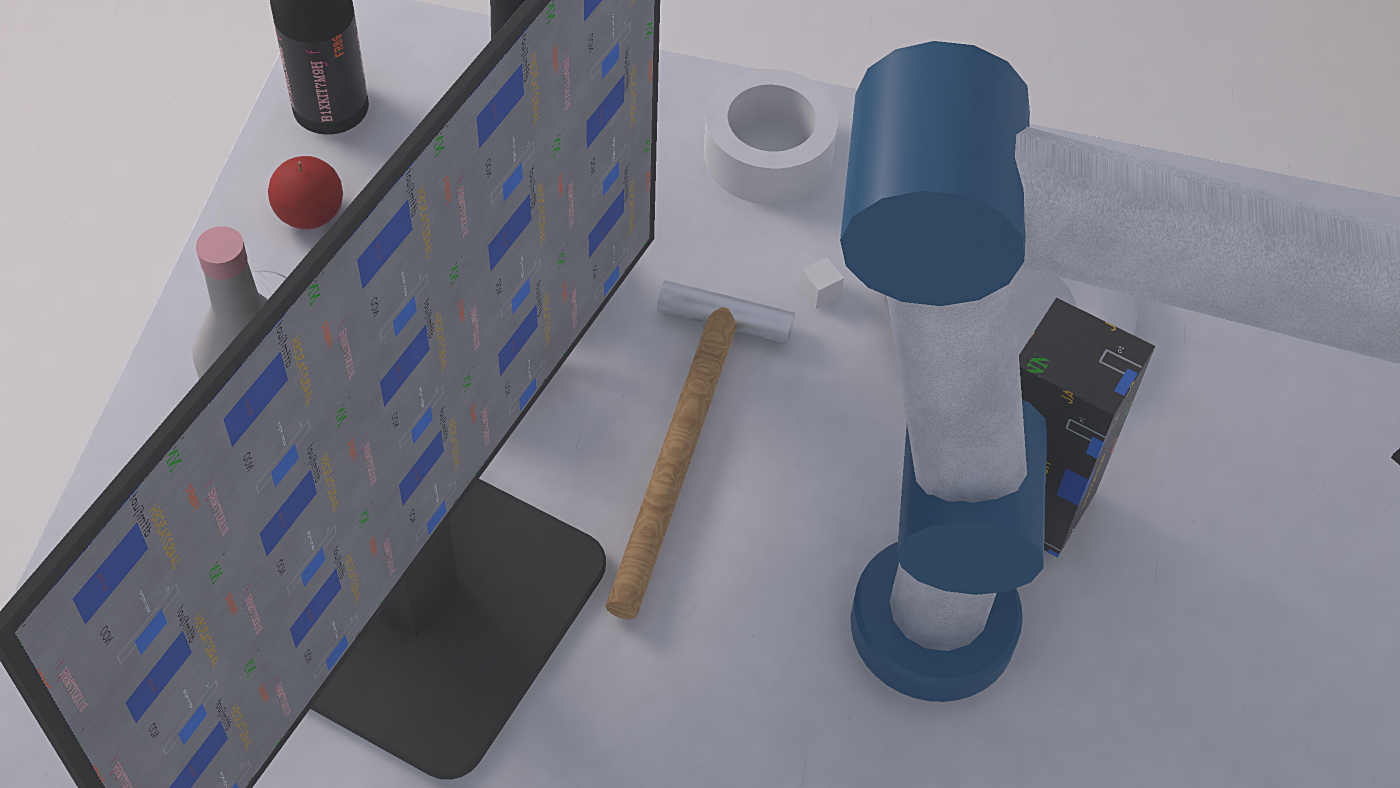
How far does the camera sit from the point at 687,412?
1501 mm

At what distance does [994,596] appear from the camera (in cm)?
134.8

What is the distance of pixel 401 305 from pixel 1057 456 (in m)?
0.516

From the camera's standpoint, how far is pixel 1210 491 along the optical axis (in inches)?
59.36

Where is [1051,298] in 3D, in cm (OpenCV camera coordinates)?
(29.3, -8.0, 160.2)

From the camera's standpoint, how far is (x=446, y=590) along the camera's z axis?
55.85 inches

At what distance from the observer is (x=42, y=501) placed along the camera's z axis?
225.9cm

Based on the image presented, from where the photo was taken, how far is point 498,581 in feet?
4.693

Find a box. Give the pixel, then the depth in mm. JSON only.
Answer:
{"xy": [1078, 405], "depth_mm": 1316}

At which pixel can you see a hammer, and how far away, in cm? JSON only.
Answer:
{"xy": [687, 423], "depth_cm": 149.5}

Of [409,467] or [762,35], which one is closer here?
[409,467]

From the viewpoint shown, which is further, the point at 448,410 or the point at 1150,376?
the point at 1150,376

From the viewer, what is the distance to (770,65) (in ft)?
8.808

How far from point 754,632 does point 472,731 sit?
220 millimetres

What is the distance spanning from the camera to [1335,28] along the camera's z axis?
2764mm

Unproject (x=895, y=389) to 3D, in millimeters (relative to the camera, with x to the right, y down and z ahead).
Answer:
(158, -4, 1550)

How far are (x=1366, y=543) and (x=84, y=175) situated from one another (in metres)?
1.737

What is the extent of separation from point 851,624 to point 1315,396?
0.445 metres

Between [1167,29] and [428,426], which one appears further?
[1167,29]
